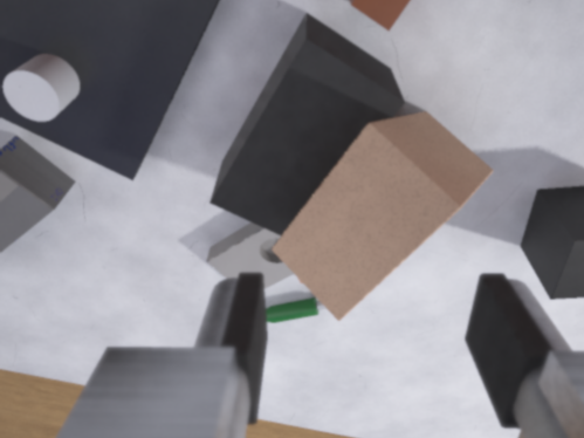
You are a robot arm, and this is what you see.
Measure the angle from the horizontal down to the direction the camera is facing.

~51 degrees

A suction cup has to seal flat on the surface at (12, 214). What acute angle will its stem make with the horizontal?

~90 degrees

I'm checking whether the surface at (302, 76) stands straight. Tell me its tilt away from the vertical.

~90 degrees

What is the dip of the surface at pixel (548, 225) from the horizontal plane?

~90 degrees

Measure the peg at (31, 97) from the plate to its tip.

~22 mm

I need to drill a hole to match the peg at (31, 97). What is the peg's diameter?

~23 mm

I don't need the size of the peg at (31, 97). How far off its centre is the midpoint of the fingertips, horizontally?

~135 mm

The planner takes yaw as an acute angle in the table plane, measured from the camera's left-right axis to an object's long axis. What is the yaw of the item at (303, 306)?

~18 degrees

